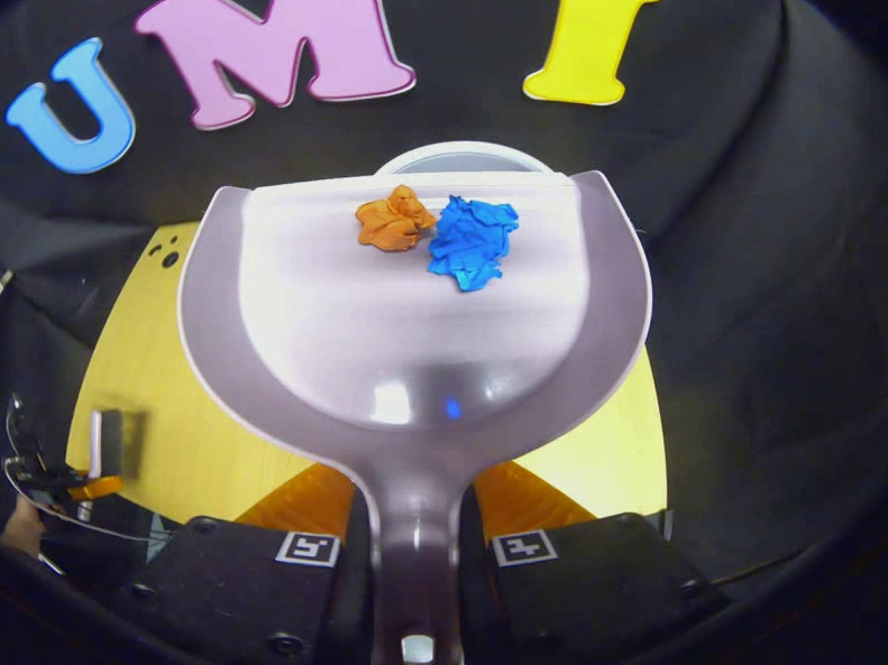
[request] Check whether the width of the small orange scrap is under 80 mm. Answer in JSON.
[reply] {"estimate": true}
[request] What's the range from the camera to the small orange scrap? Give it in millimetres. Roughly is fine. Answer in JSON.
[reply] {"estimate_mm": 165}
